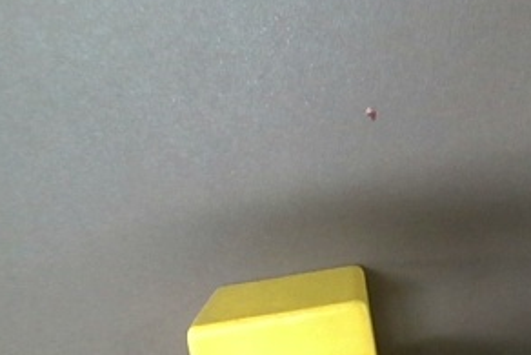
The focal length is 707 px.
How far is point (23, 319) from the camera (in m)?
0.23
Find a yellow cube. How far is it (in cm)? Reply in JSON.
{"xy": [284, 328], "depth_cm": 18.8}
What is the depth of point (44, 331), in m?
0.23
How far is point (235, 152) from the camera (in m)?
0.22
